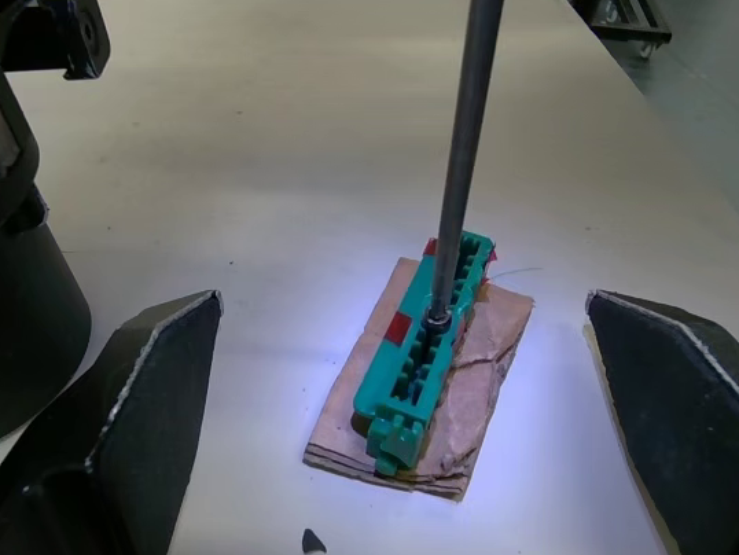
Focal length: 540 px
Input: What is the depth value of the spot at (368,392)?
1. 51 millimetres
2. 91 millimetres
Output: 2
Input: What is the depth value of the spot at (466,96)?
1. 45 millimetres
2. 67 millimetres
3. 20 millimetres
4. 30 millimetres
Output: 2
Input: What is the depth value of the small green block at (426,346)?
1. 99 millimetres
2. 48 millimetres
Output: 1
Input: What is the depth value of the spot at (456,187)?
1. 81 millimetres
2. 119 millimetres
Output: 1
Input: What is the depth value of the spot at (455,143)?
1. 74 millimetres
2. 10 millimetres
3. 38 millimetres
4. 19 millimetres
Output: 1
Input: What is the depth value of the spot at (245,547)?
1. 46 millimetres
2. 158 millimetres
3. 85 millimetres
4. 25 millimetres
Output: 3
